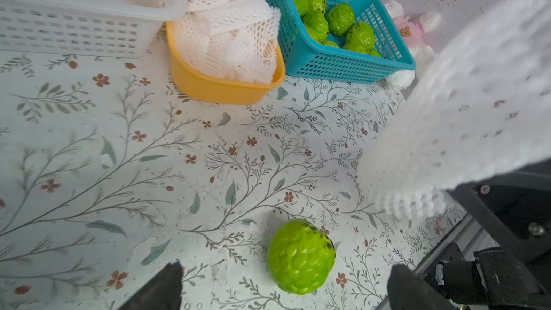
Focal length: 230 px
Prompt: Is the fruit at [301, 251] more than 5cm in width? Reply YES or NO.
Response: YES

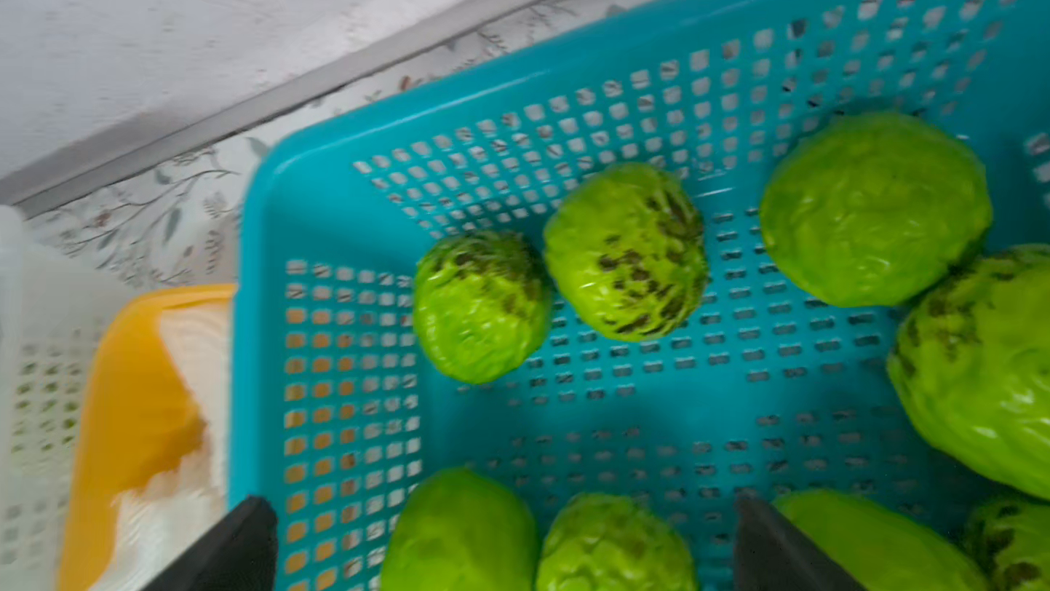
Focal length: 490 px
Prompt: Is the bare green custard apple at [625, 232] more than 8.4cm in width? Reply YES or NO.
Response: NO

